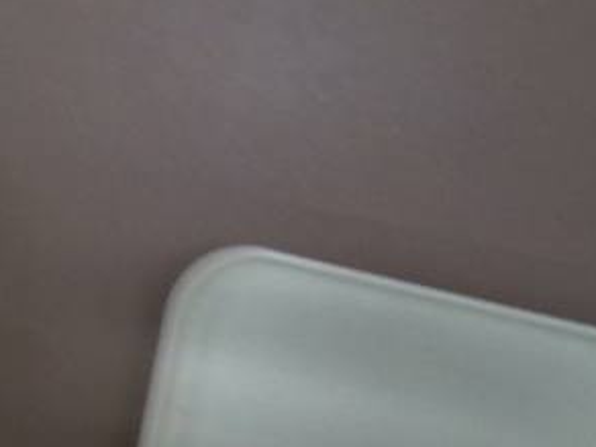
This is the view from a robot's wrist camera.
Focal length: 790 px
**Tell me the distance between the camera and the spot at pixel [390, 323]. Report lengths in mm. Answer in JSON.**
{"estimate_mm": 321}

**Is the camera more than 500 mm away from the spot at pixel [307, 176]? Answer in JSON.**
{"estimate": false}

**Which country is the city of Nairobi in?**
Kenya

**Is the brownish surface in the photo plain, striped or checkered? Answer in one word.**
Plain

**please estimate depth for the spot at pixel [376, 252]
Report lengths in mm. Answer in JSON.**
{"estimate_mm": 321}

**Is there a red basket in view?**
No, there is no red basket in view.

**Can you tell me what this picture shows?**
A blurry close-up shows the rounded corner of a pale, light-coloured object with a raised rim, against a plain brownish surface.

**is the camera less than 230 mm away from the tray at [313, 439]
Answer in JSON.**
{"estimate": false}

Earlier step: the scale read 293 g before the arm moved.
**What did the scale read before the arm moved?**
293 g

